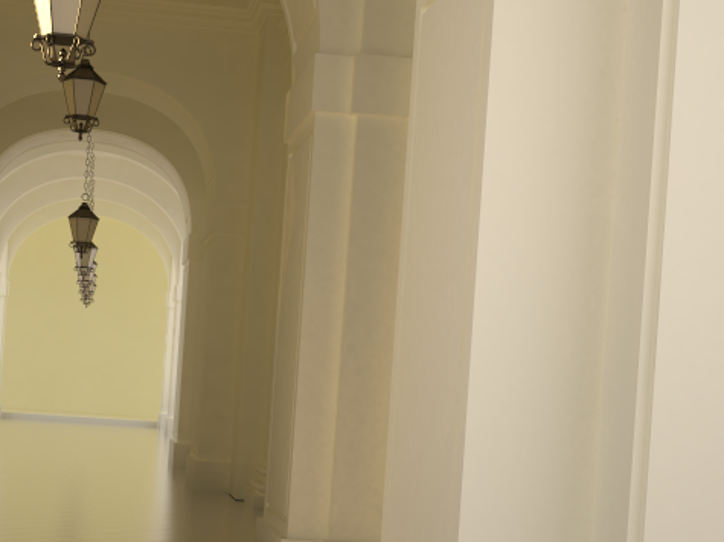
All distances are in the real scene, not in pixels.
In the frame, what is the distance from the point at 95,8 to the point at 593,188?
12.6ft

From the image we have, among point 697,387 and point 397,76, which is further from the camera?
point 397,76

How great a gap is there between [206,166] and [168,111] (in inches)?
39.0

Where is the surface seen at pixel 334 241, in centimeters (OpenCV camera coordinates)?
(-21, -21, 992)

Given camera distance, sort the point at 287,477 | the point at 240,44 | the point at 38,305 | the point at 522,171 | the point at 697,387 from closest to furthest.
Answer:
1. the point at 697,387
2. the point at 522,171
3. the point at 287,477
4. the point at 240,44
5. the point at 38,305

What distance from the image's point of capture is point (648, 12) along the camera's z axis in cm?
540

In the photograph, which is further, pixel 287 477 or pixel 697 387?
pixel 287 477

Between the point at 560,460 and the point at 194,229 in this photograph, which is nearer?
the point at 560,460

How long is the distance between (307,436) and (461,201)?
4370 mm

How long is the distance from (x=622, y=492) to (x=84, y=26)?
457cm

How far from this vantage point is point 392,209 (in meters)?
9.92

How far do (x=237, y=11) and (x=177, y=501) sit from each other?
6718mm

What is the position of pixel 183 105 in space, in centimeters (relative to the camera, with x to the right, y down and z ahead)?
(-244, -224, 1831)

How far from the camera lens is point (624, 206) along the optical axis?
5445 mm

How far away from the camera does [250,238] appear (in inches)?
696

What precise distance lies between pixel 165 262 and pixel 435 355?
3382cm

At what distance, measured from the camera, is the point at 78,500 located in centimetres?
1556

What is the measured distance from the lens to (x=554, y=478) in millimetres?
5428

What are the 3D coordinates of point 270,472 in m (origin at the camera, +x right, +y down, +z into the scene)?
(-0.75, 1.65, 10.82)

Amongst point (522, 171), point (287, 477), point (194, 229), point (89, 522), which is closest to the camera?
point (522, 171)

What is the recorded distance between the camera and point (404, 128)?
9.98 metres

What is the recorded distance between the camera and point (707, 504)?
16.8 feet

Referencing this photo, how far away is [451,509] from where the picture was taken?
549 cm
